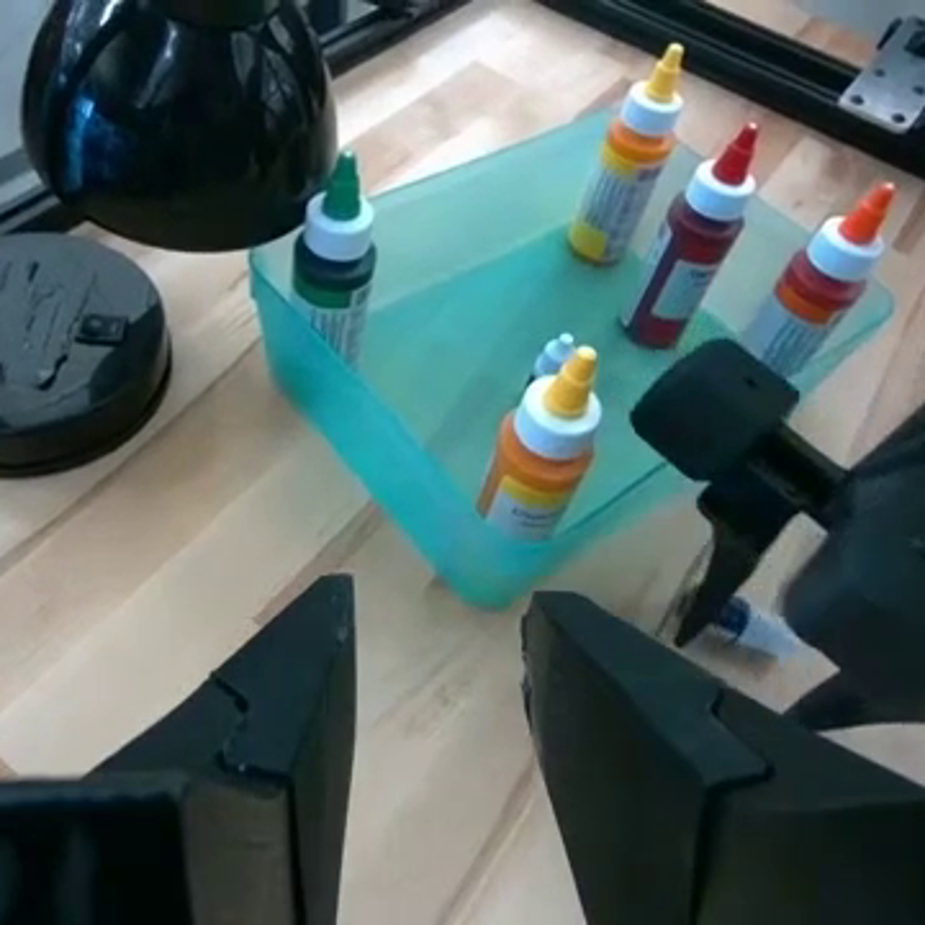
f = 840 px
To put the bottle @ (702, 227) on the opposite side of the green cap @ (343, 201) in the camera's view, should it be moved left or right?
left
Would the horizontal pixel coordinate of the centre be larger than that of the black round-based stand @ (21, 381)?
yes
Would a hand coming straight in from the right edge of the frame pass the bottle @ (702, 227)'s horizontal position before reaching the green cap @ (343, 201)'s?
yes
